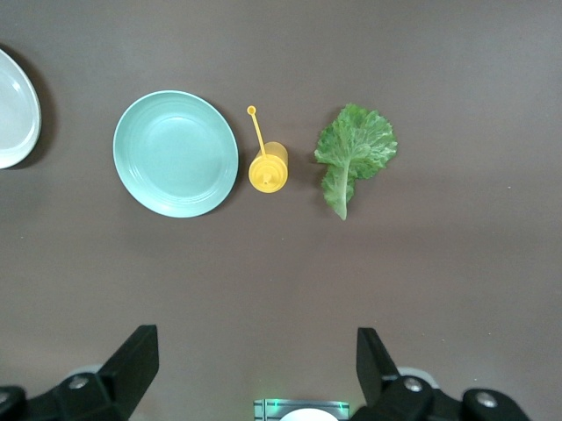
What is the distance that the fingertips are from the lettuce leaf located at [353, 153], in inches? The lettuce leaf located at [353, 153] is 16.0 inches away.
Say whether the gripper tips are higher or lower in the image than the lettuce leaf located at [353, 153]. In the image, the gripper tips appear lower than the lettuce leaf located at [353, 153].
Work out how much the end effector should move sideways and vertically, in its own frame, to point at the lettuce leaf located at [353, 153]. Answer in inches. The in-plane displacement from the gripper axis to the lettuce leaf located at [353, 153] amounts to 4.8 inches right and 4.2 inches up.
